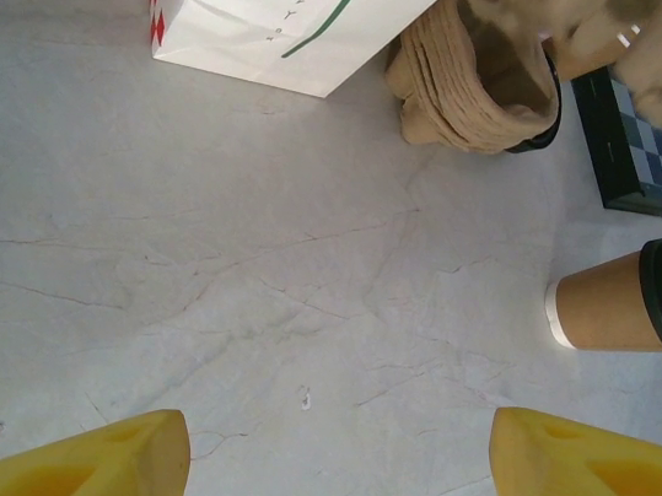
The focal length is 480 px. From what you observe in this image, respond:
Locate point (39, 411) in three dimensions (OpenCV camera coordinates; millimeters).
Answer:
(-114, 64, 187)

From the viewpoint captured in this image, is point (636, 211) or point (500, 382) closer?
point (500, 382)

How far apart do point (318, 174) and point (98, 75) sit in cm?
13.1

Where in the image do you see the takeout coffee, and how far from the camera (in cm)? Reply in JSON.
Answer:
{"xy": [618, 302], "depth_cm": 35.3}

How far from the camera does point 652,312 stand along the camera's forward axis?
1.090ft

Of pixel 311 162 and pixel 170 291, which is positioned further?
pixel 311 162

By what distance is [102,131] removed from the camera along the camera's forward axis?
0.754 feet

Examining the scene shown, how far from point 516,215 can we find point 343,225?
0.646ft

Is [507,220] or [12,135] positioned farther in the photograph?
[507,220]

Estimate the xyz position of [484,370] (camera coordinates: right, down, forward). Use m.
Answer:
(0.111, 0.088, 0.346)

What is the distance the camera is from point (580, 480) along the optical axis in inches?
2.47

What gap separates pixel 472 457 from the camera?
316mm

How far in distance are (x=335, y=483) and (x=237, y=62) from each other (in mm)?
232

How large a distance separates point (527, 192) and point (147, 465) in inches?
17.04

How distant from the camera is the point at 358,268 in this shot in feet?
0.987

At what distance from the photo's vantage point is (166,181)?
0.795ft

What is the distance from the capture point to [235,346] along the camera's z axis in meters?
0.241

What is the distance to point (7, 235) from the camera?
19.6 centimetres
